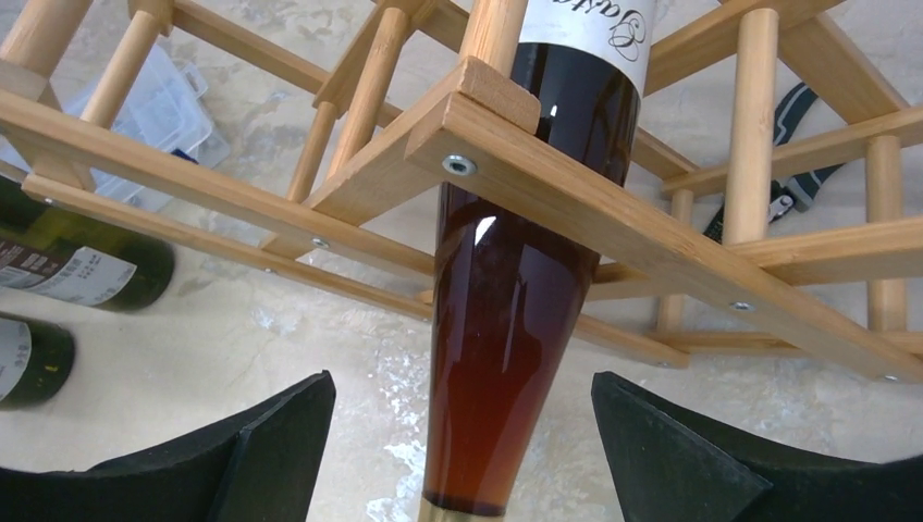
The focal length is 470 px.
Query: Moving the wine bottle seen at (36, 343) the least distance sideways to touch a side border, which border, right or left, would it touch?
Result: left
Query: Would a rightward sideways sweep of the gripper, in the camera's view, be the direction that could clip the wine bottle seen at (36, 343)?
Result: no
